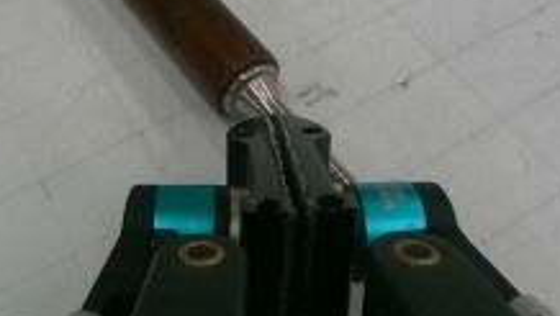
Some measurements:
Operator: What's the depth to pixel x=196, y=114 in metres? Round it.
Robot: 0.13 metres
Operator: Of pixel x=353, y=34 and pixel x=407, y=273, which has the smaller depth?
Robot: pixel x=407, y=273
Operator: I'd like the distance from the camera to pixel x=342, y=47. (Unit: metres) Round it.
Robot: 0.14 metres
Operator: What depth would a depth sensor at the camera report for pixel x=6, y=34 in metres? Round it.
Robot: 0.14 metres
